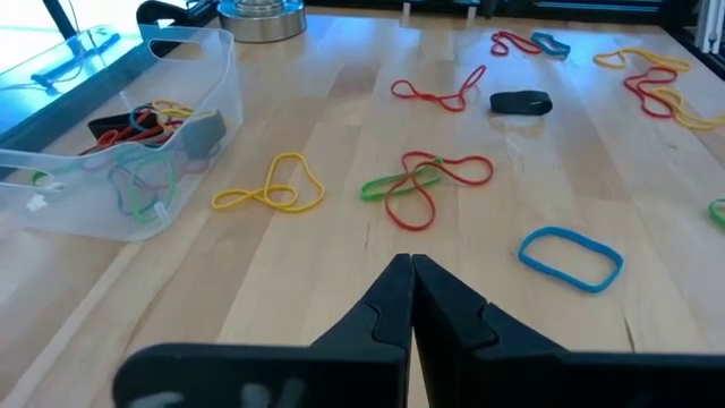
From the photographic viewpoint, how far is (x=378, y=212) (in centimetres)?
28.1

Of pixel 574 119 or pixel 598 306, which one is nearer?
pixel 598 306

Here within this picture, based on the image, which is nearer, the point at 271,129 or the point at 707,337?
the point at 707,337

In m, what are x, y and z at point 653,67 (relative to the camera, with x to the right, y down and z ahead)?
(0.374, -0.184, 0.473)

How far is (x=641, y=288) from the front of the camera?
9.28 inches

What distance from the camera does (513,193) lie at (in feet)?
0.978

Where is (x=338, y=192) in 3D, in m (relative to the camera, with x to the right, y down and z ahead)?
(-0.022, -0.014, 0.296)

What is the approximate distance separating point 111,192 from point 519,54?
0.496 metres

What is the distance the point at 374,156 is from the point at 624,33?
50.4 cm

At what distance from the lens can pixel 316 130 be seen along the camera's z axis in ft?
1.178

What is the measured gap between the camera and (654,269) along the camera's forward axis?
246 millimetres

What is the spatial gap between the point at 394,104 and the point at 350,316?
0.357 meters

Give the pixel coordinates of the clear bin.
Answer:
[194, 125]

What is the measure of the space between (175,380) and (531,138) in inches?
14.81

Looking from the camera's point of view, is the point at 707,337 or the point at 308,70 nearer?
the point at 707,337

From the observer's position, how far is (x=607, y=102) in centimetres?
40.7

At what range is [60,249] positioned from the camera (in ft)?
0.821

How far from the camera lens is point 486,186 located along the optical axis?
0.999 ft
